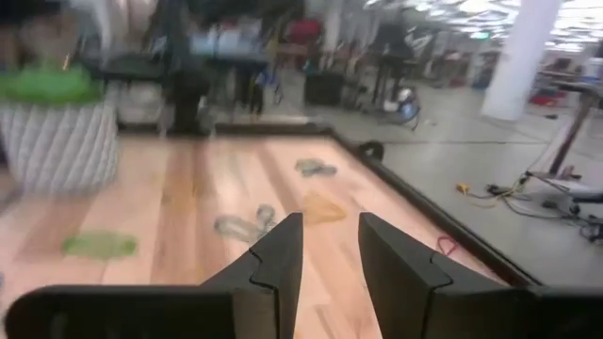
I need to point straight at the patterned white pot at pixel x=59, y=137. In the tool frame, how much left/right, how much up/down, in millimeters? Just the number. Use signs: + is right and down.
[-328, 42]
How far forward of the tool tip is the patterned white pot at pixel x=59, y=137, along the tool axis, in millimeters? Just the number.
289
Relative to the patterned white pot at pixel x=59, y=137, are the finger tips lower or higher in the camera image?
lower
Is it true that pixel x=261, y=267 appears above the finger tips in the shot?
no
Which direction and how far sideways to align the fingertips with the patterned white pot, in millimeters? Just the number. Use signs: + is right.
-328
